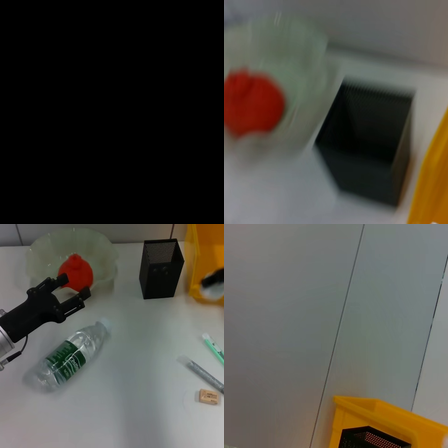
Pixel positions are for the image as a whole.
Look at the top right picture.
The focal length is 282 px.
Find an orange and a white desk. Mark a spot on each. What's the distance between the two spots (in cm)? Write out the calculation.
Orange: pixel (251, 103), depth ≈ 34.7 cm
White desk: pixel (267, 191), depth ≈ 34.3 cm
Difference across the image ≈ 10.7 cm
Depth difference = 34.7 − 34.3 = 0.4 cm
Distance = √(difference across the image² + depth difference²) = √(10.7² + 0.4²) = 10.7 cm
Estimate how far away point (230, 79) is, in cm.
34.5
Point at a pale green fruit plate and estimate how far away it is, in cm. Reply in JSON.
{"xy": [299, 51], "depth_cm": 42.6}
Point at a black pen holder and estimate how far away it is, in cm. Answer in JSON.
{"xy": [368, 149], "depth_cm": 34.4}
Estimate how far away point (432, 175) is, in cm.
21.1
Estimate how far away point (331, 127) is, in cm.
27.0
